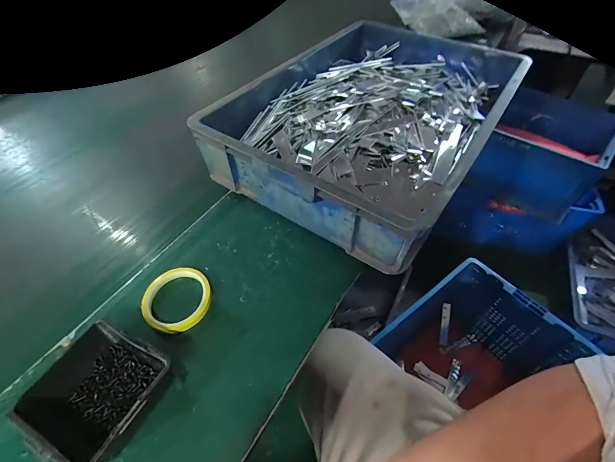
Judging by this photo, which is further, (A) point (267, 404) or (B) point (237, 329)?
(B) point (237, 329)

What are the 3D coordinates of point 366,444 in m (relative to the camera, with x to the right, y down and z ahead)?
(0.084, 0.308, 0.462)

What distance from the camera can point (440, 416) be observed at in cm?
47.2

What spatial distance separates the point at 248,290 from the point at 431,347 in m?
1.01

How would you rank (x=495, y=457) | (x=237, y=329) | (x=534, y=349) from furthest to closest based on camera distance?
(x=534, y=349)
(x=237, y=329)
(x=495, y=457)

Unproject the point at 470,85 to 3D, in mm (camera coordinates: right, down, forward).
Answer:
(351, -313, 692)

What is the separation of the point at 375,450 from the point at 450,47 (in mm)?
856

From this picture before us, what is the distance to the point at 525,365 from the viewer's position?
102.2 centimetres

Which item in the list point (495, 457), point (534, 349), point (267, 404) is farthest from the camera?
point (534, 349)

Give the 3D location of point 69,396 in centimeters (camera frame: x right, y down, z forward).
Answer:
(-27.7, 19.3, 37.4)

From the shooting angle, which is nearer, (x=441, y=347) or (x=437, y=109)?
(x=437, y=109)

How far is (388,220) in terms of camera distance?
386 millimetres

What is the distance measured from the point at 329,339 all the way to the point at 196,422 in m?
0.32

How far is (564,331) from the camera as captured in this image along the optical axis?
2.898ft

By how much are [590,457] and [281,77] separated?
707 millimetres

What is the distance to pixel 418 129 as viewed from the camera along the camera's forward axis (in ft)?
1.96

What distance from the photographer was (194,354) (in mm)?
413

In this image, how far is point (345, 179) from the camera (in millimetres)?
519

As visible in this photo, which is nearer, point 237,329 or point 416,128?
point 237,329

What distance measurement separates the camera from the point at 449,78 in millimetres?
754

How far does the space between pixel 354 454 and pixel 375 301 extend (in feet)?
2.72

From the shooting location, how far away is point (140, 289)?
47.7cm

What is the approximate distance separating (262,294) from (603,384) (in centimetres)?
38.7
